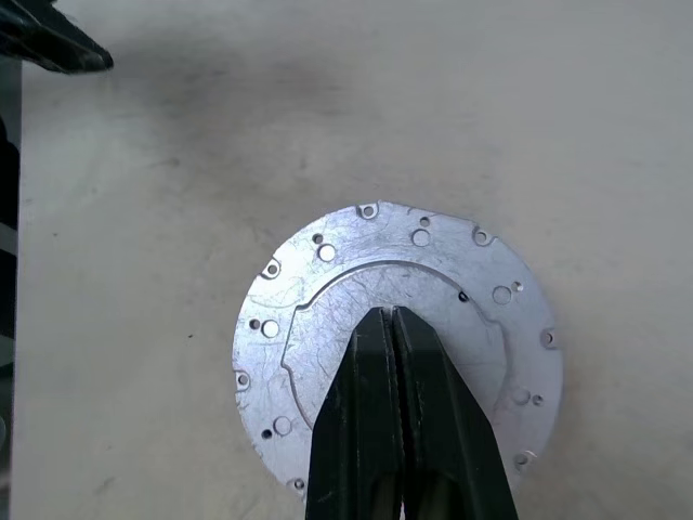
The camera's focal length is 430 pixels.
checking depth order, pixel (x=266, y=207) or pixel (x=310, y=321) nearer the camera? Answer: Pixel (x=310, y=321).
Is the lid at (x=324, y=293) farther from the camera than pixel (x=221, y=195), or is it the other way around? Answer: Pixel (x=221, y=195).
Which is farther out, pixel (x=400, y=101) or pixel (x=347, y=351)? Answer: Pixel (x=400, y=101).
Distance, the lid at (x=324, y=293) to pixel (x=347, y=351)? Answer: About 0.028 m.
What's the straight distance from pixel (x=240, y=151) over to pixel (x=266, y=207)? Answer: About 0.034 m.
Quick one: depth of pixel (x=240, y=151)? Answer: About 0.201 m.
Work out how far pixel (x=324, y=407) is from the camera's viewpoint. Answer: About 0.072 m.
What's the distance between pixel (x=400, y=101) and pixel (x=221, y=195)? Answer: About 0.094 m.
